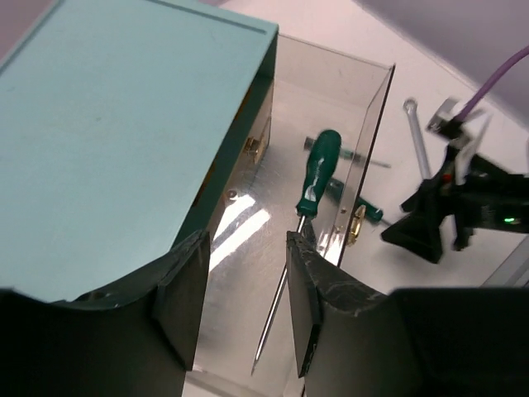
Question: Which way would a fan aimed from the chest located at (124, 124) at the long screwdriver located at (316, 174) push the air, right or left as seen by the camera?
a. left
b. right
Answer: b.

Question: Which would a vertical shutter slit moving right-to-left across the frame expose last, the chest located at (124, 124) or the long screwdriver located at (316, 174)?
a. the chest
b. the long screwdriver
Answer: a.

